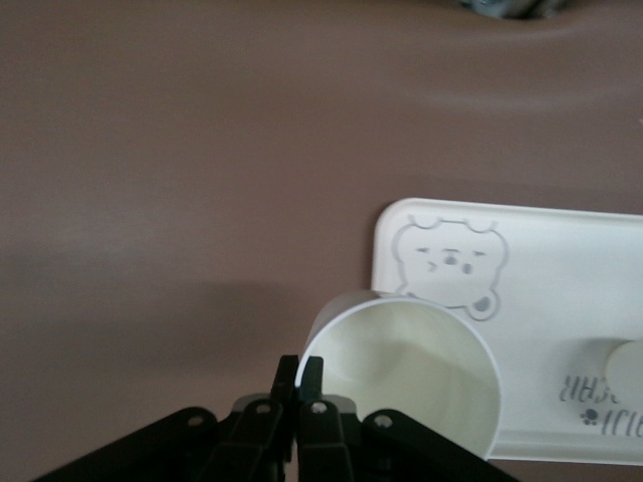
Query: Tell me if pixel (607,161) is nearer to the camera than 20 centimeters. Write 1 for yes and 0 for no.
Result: 0
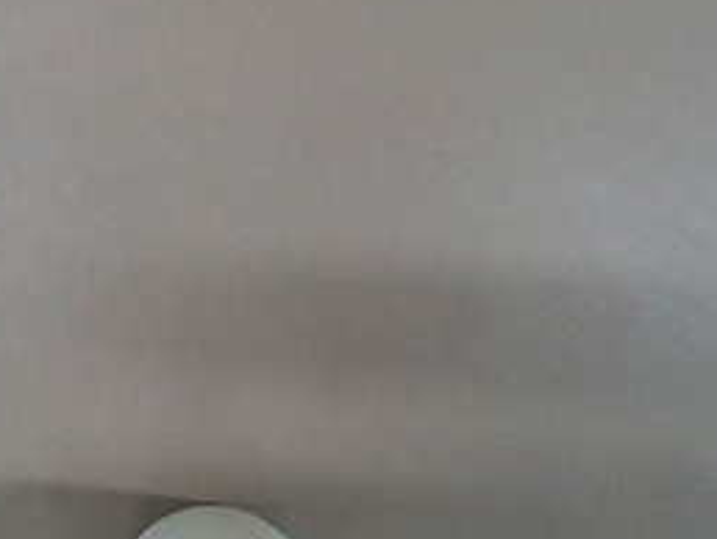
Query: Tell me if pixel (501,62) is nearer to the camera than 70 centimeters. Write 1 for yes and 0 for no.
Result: 1
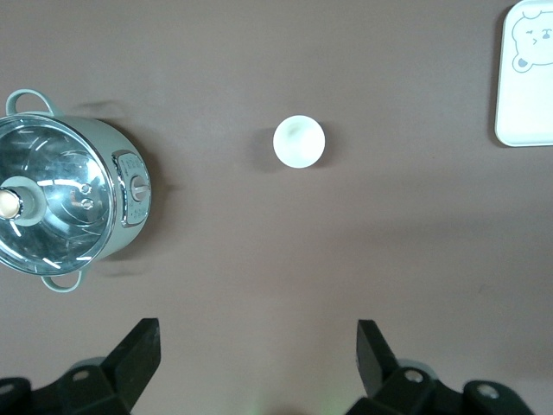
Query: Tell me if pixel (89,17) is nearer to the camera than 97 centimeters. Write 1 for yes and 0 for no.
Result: 1
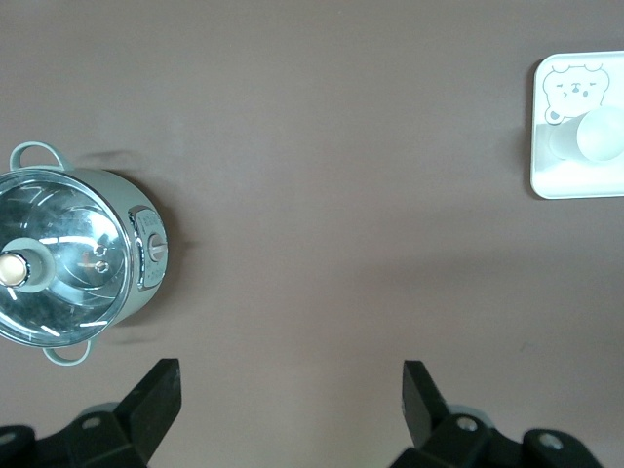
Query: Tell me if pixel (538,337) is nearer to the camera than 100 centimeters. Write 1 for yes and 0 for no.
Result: 1
